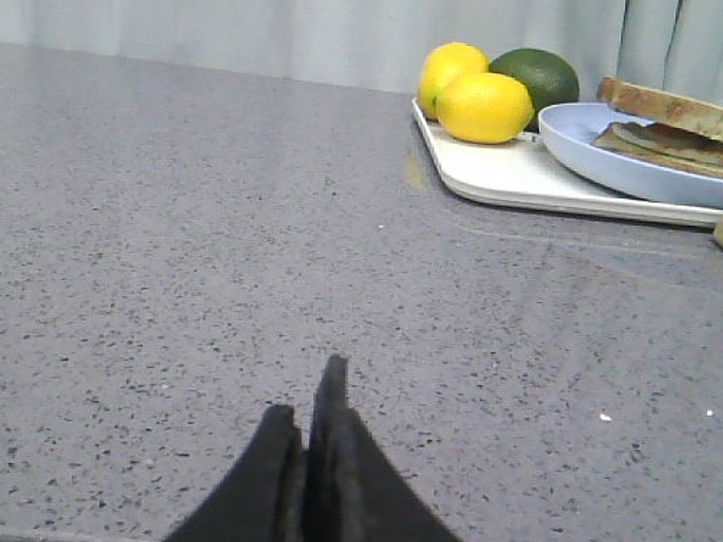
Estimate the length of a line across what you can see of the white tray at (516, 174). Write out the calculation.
Real size ≈ 19.5 cm
Edge pixels: (427, 146), (714, 224)
Size in pixels = √((714 - 427)² + (224 - 146)²) = 297 px
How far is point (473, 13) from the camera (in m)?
0.734
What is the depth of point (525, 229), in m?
0.427
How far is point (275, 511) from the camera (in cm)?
8.5
